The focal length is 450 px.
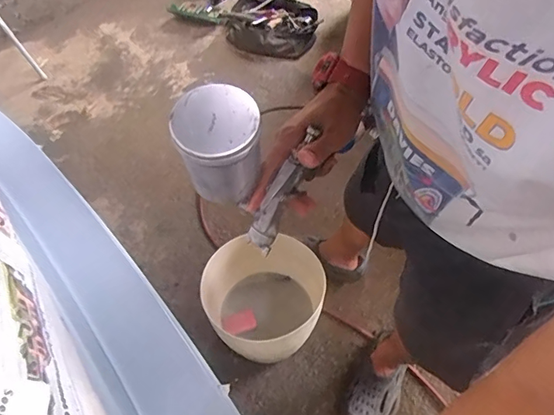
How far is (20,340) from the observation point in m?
0.490

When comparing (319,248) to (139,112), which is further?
(139,112)

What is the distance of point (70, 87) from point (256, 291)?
4.918ft

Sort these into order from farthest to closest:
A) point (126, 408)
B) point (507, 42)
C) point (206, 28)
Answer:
point (206, 28) > point (126, 408) > point (507, 42)

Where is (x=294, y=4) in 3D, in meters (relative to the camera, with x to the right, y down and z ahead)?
(0.090, -1.053, 2.315)

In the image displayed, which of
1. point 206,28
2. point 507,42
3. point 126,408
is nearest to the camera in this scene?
point 507,42

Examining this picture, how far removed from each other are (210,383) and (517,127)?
556mm

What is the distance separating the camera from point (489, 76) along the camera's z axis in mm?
259

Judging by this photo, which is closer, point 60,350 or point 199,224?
point 60,350

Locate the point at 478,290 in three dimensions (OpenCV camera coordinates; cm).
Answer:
(25.3, 10.4, 56.1)

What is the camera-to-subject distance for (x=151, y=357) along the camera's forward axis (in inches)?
26.61

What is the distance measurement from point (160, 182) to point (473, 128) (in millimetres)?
1607

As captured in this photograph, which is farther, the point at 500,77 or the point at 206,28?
the point at 206,28

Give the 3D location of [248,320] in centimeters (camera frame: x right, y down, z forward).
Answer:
(-8.0, 32.5, 128.2)

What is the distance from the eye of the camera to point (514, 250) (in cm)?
45.8

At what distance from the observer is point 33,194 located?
2.843ft

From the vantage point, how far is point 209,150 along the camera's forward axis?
1.236 ft

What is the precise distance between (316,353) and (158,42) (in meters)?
1.795

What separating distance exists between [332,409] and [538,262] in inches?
37.10

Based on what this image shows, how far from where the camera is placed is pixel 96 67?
224.7cm

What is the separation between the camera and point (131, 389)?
62.0 centimetres

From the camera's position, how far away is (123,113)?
6.645 ft

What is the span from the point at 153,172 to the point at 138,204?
0.545 ft
